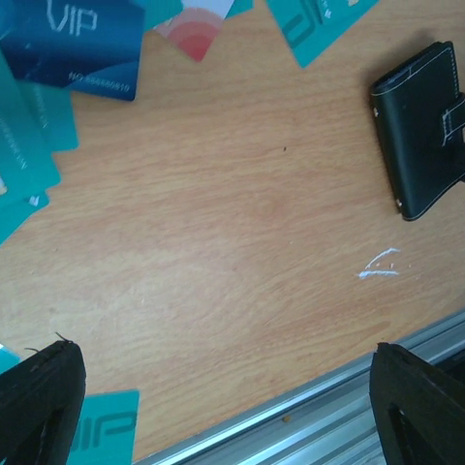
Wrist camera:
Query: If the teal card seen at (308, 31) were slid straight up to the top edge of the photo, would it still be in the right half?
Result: Yes
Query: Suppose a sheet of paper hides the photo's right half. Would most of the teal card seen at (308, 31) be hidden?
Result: Yes
